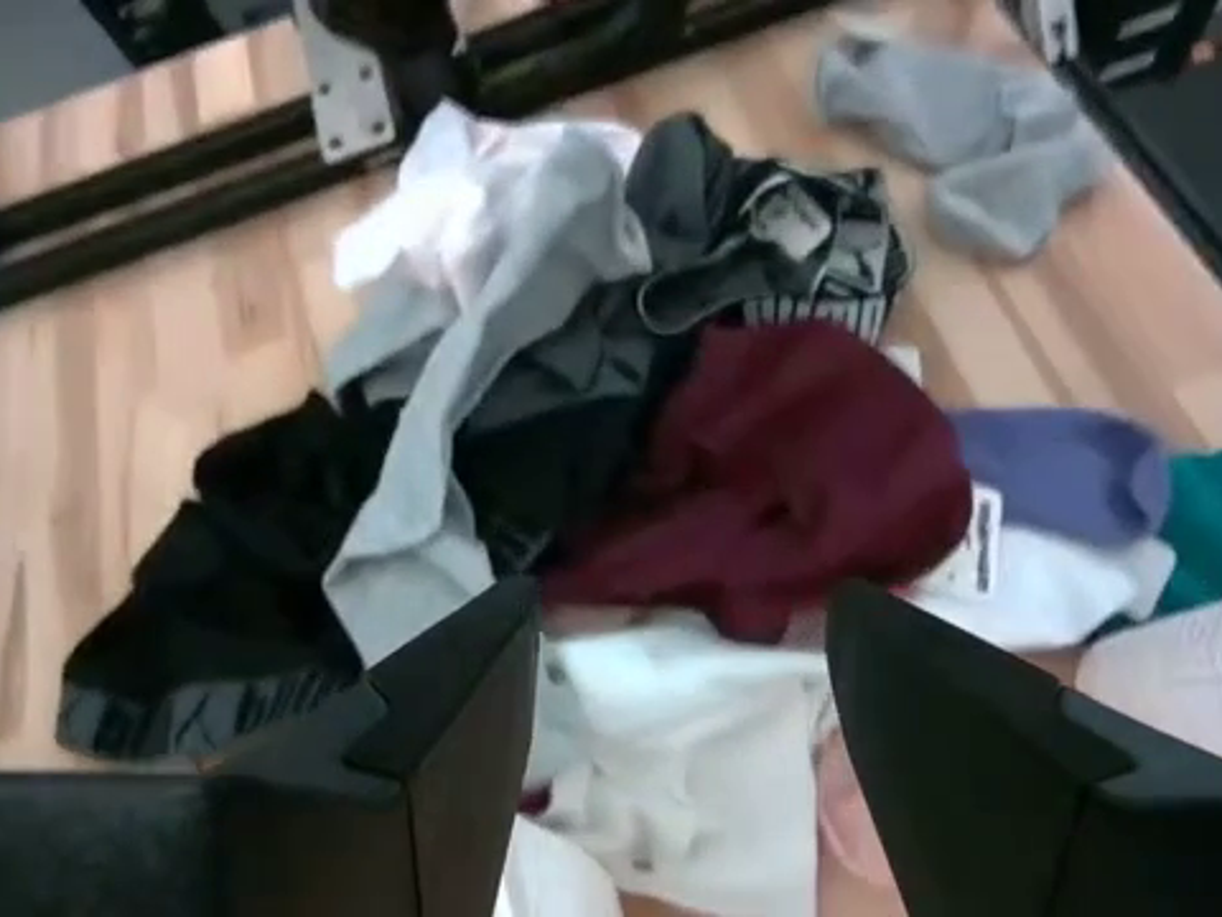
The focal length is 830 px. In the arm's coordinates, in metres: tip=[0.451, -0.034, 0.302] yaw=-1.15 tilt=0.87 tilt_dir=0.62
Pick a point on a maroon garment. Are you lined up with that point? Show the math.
Maroon garment: at (798, 492)
Spot straight below the gripper: (788, 818)
Offset right in the image ≈ 0.018 m
Offset up in the image ≈ 0.109 m
Image right, in the arm's axes = (cos(yaw), sin(yaw)) = (cos(-1.15), sin(-1.15)) = (0.408, -0.913)
Image up, in the arm's axes = (-sin(yaw), cos(yaw)) = (0.913, 0.408)
Move = offset right × image right + offset up × image up = 0.018 × (0.408, -0.913) + 0.109 × (0.913, 0.408) = (0.107, 0.028) m
Goal = tip + move = (0.451, -0.034) + (0.107, 0.028) = (0.558, -0.006) m
Length of the move = √(0.107² + 0.028²) = 0.111 m
Lined up (within 0.02 m)? 0.111 ≥ 0.02, so no
